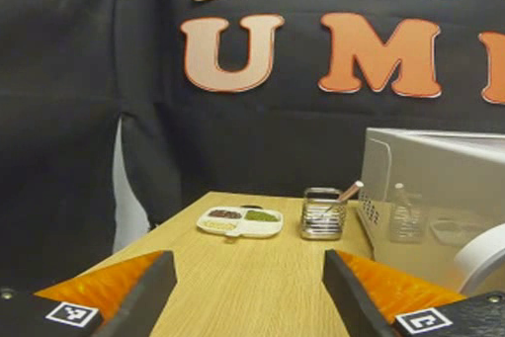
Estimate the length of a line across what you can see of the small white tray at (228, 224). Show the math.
True size: about 17.0 cm
Edges: (197, 222), (282, 222)
Apparent size = 282 - 197 = 85 px
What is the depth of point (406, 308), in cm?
8.5
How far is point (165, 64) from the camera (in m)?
1.053
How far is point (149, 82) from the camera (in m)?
1.085
